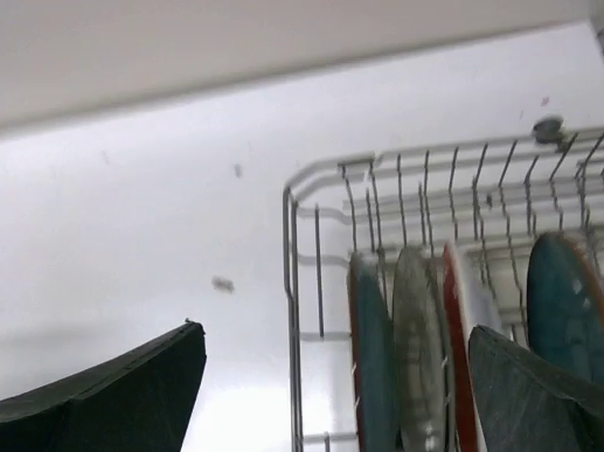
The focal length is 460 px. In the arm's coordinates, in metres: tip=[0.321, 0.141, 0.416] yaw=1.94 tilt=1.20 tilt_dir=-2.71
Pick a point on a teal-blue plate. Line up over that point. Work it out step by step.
Teal-blue plate: pixel (374, 380)
Spot straight below the gripper: (385, 385)
Gap right in the picture ≈ -0.006 m
Gap up in the picture ≈ 0.003 m
Picture right, in the arm's axes = (cos(yaw), sin(yaw)) = (cos(1.94), sin(1.94)) = (-0.361, 0.933)
Picture up, in the arm's axes = (-sin(yaw), cos(yaw)) = (-0.933, -0.361)
Move = gap right * picture right + gap up * picture up = -0.006 * (-0.361, 0.933) + 0.003 * (-0.933, -0.361) = (-0.001, -0.007) m
Target = tip + move = (0.321, 0.141) + (-0.001, -0.007) = (0.320, 0.134) m
Distance to move = sqrt((-0.001)^2 + (-0.007)^2) = 0.007 m
Lined up before the move (within 0.02 m)? 0.007 < 0.02, so yes
